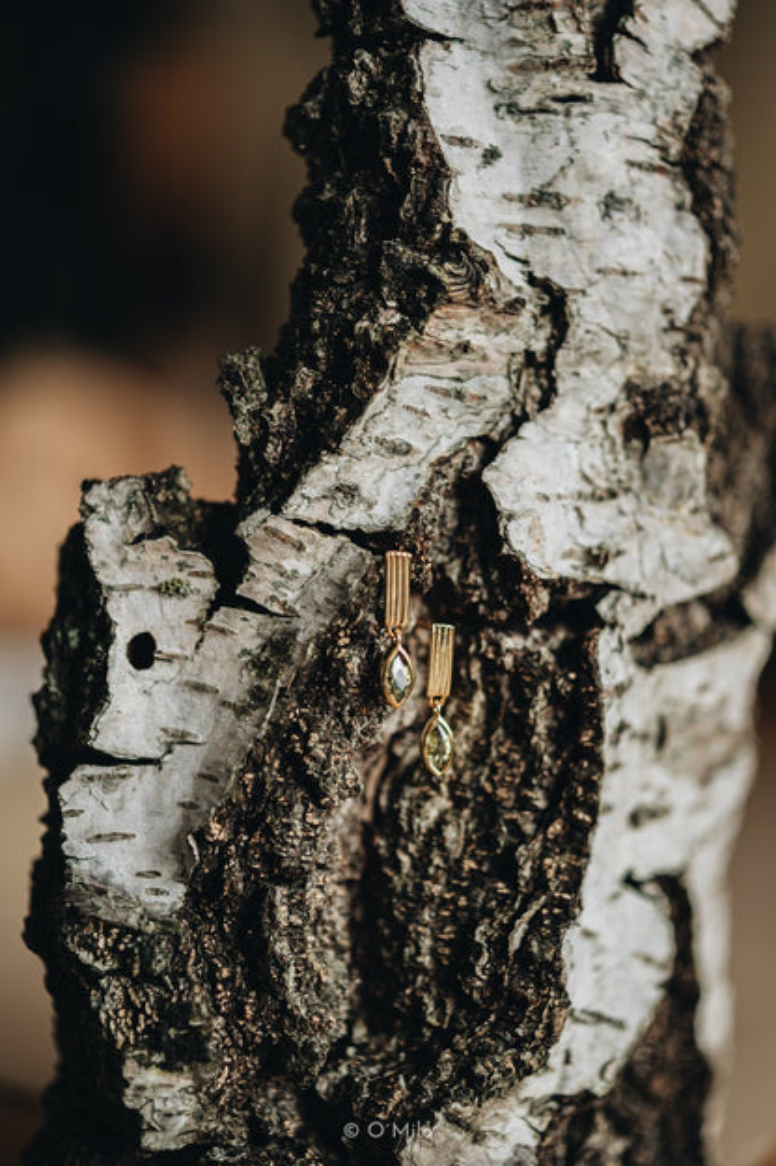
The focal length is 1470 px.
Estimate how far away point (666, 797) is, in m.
0.28
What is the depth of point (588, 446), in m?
0.25
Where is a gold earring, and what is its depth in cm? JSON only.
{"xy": [396, 629], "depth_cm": 23.9}
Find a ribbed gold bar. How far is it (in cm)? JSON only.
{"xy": [441, 661], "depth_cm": 24.2}
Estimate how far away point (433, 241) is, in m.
0.23
